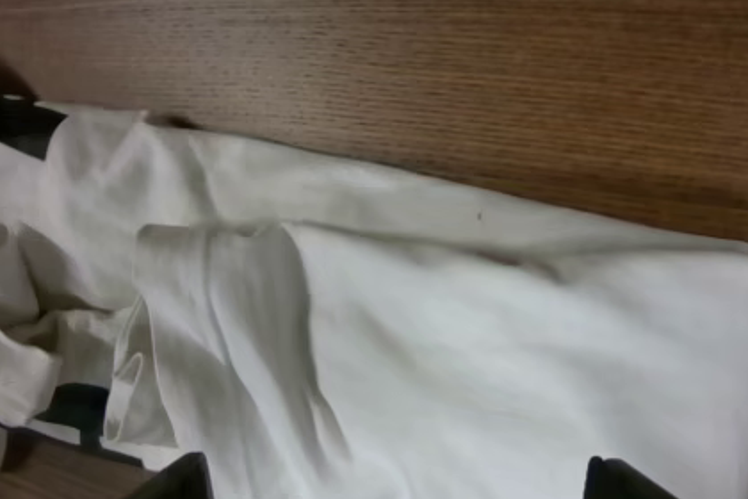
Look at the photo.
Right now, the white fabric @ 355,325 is 10 centimeters from the gripper tips.
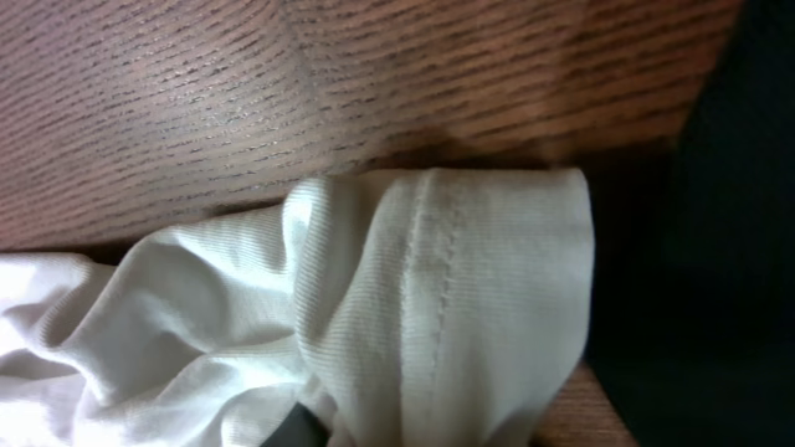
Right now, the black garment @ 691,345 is 6 centimeters from the gripper tips.
